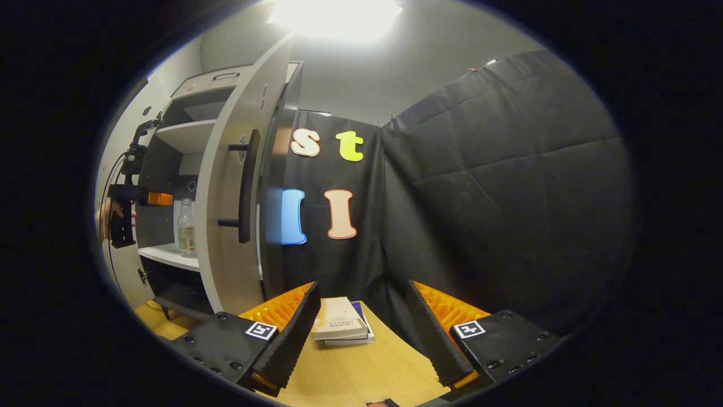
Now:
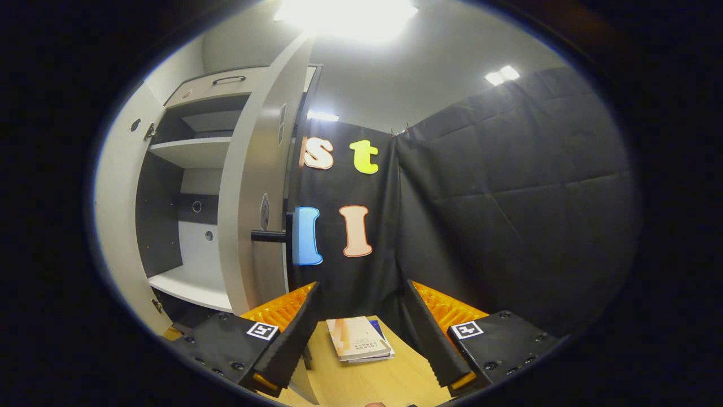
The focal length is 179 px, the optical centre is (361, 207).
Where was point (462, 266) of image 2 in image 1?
[445, 244]
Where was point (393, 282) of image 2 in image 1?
[379, 267]
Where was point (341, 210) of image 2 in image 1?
[326, 194]
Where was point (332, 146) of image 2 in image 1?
[319, 136]
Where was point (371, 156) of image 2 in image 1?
[357, 145]
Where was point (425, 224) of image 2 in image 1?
[407, 206]
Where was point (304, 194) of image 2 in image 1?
[289, 178]
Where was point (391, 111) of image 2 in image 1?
[377, 104]
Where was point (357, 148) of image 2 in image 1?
[343, 138]
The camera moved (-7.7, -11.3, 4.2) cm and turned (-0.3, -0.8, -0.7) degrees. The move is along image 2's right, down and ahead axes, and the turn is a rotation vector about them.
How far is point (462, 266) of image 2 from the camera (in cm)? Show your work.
Match in image 1: (445, 244)
Lens distortion: too large to triangulate
Depth ≈ 67.8 cm
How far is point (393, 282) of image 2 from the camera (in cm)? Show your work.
Match in image 1: (379, 267)
Lens distortion: too large to triangulate
Depth ≈ 98.5 cm
